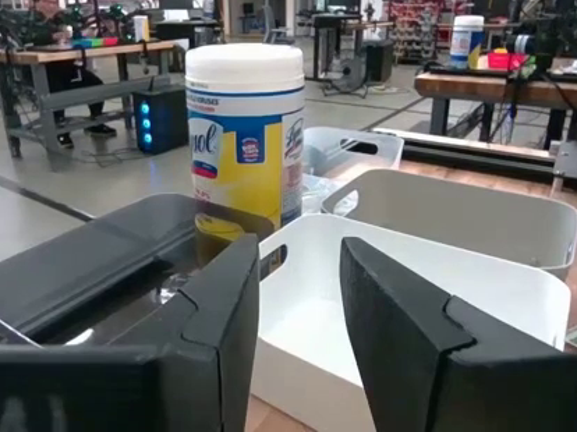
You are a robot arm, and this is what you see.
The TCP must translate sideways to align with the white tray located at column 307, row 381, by 1.4 centimetres to the right.
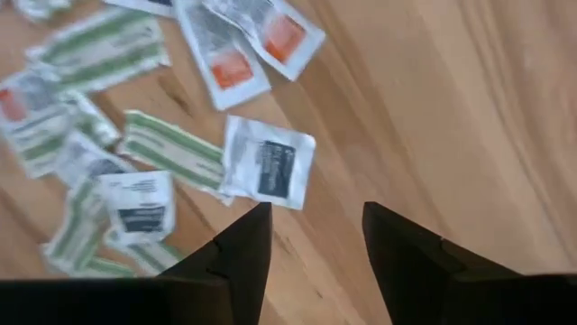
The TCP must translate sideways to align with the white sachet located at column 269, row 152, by 2.7 centimetres to the left.
